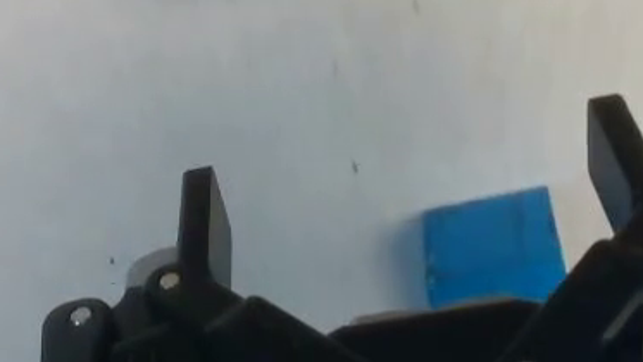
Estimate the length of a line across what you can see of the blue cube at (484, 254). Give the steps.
Actual span: about 4.8 cm
Edge pixels: (424, 266), (559, 240)
Apparent span = sqrt((559 - 424)^2 + (266 - 240)^2) = 137 px
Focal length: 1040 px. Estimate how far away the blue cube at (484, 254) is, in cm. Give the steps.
Depth = focal length * actual span / apparent span = 1040 * 4.8 / 137 = 36.4 cm
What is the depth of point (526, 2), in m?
0.362
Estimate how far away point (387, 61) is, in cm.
37.9
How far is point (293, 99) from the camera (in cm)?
39.1
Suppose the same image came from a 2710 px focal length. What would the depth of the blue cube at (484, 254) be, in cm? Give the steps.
Depth = focal length * actual span / apparent span = 2710 * 4.8 / 137 = 94.9 cm
